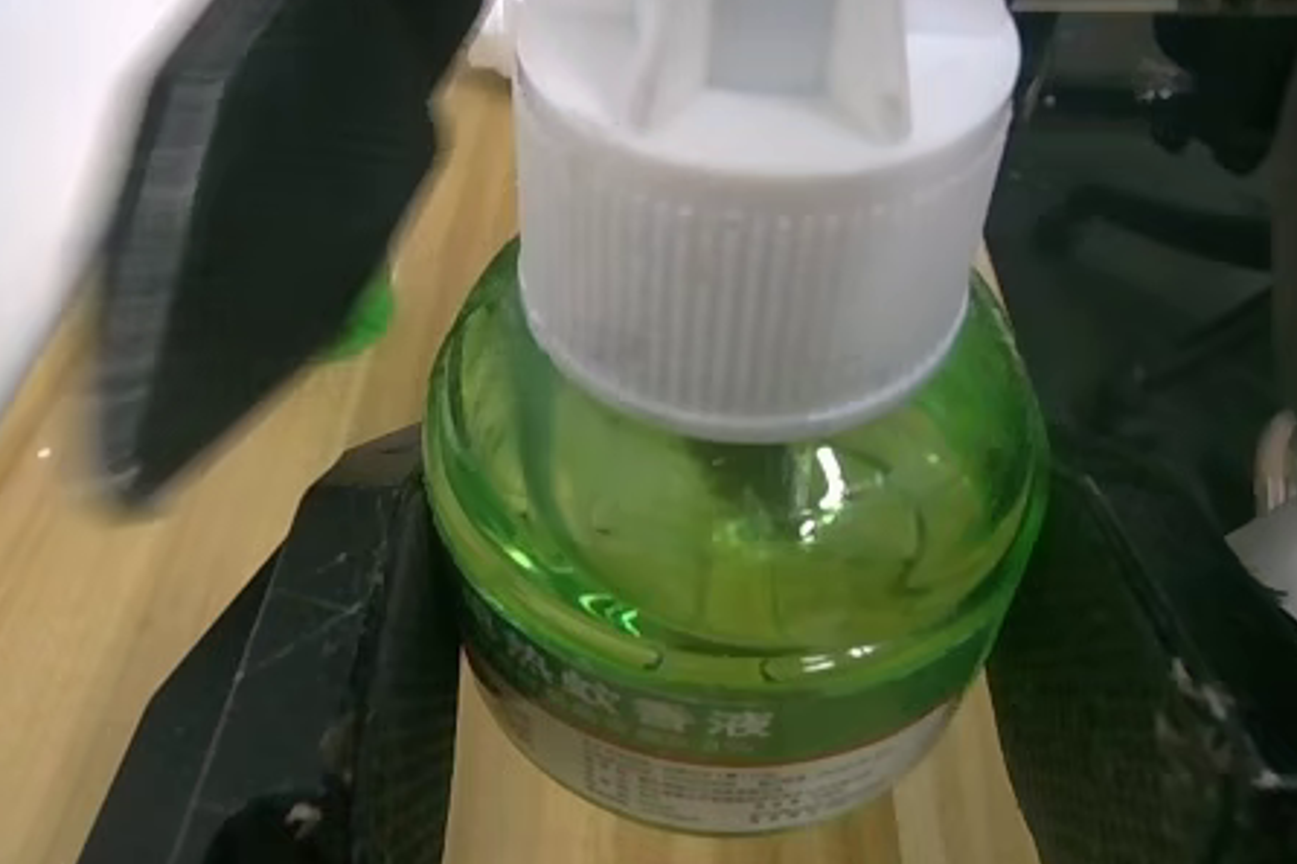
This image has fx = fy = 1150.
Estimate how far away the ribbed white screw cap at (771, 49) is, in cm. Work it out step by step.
Actual span ≈ 2.5 cm
Edges: (519, 49), (1016, 49)
Span in pixels = 1016 − 519 = 497 px
Depth = focal length × actual span / span in pixels = 1150 × 2.5 / 497 = 5.8 cm
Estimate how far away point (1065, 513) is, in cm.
7.3
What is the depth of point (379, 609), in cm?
6.4
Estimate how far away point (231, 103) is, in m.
0.08
